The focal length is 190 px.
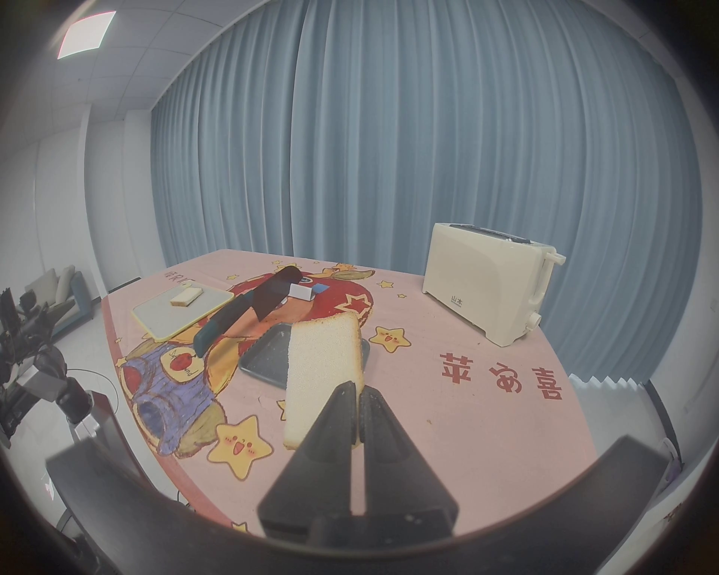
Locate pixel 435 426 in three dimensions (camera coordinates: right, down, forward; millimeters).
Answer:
(76, 139, 162)

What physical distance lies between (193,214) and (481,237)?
8.142 ft

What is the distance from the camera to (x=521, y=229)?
0.739 m

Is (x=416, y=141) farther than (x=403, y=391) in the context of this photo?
Yes

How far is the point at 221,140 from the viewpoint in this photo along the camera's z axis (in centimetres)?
113.6

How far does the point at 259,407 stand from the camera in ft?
0.575

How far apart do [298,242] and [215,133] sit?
4.253 feet

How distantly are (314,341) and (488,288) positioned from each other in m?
0.278

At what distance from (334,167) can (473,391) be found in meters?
1.134

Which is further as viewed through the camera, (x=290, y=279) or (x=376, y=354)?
(x=290, y=279)

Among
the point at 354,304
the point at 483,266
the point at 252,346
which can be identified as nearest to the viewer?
the point at 252,346

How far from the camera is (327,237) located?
1.138 metres

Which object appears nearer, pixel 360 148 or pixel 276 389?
pixel 276 389

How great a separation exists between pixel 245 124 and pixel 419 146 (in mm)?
1220

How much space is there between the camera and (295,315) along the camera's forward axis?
33.9 centimetres

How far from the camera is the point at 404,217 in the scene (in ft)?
3.039

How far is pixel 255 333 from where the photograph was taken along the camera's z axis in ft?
0.940

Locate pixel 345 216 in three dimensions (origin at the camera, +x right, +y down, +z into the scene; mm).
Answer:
(-80, -408, 1067)

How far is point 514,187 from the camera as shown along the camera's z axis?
684mm

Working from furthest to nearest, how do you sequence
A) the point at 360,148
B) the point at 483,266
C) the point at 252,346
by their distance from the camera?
the point at 360,148
the point at 483,266
the point at 252,346

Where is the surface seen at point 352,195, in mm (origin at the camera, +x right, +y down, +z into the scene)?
(-35, -491, 976)

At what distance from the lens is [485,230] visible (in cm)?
33.5

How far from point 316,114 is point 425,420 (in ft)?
4.426
